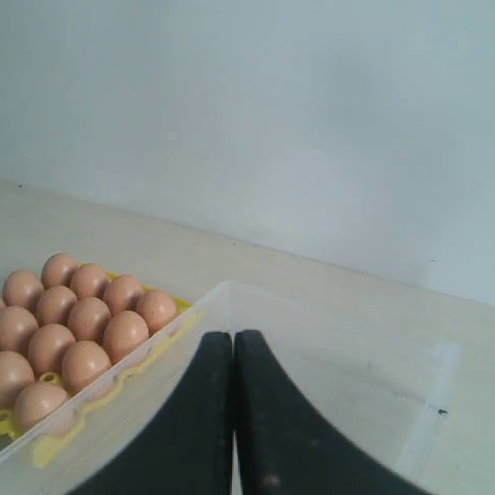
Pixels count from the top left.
Operator: how wide would u say the eggs seen at column 53, row 330 is
(Unit: m)
Robot: Something like 0.034 meters.
Operator: At what distance from the camera does the eggs seen at column 53, row 330 appear, in m?
Robot: 0.459 meters or so.
Operator: Give me the depth of the box seen at column 413, row 414. (Unit: m)
Robot: The box seen at column 413, row 414 sits about 0.470 meters away.
